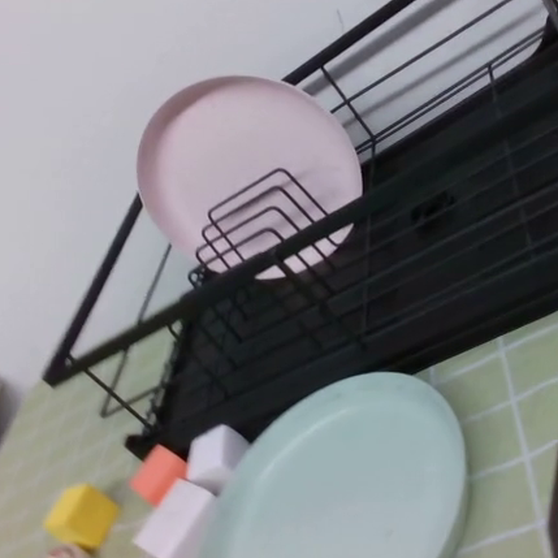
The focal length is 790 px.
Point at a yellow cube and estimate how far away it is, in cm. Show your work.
Location: (82, 515)
Endpoints: (58, 501), (105, 533)
Size in pixels = √((105 − 58)² + (533 − 501)²) = 57 px
Real size ≈ 4.3 cm
Depth = focal length × real size ÷ size in pixels = 790 × 4.3 ÷ 57 = 59.6 cm
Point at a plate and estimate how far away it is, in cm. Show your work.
Location: (255, 135)
Endpoints: (150, 212), (326, 111)
Size in pixels = √((326 − 150)² + (212 − 111)²) = 203 px
Real size ≈ 17.6 cm
Depth = focal length × real size ÷ size in pixels = 790 × 17.6 ÷ 203 = 68.5 cm
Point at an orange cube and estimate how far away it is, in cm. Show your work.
Location: (163, 467)
Endpoints: (142, 497), (174, 455)
Size in pixels = √((174 − 142)² + (497 − 455)²) = 53 px
Real size ≈ 3.6 cm
Depth = focal length × real size ÷ size in pixels = 790 × 3.6 ÷ 53 = 53.7 cm
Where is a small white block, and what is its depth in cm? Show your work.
Location: (217, 450)
Endpoints: (196, 483), (230, 428)
Size in pixels = √((230 − 196)² + (483 − 428)²) = 65 px
Real size ≈ 4.5 cm
Depth = focal length × real size ÷ size in pixels = 790 × 4.5 ÷ 65 = 54.7 cm
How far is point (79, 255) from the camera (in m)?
0.844
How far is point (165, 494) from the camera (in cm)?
54.8
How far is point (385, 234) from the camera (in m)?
0.637
